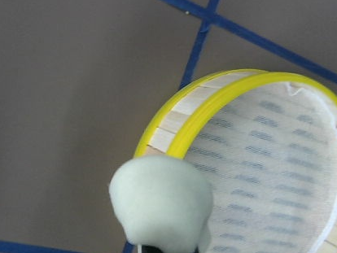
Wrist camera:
In this image, the depth of the bun at (162, 204) is roughly 15.1 cm.
Seen from the camera, the point at (260, 21) lies at a depth of 37.2 cm.
Of the point at (181, 102) and the point at (303, 207), the camera is farther from the point at (303, 207).
Measured from the camera, the point at (55, 193) is 30.7 cm away.
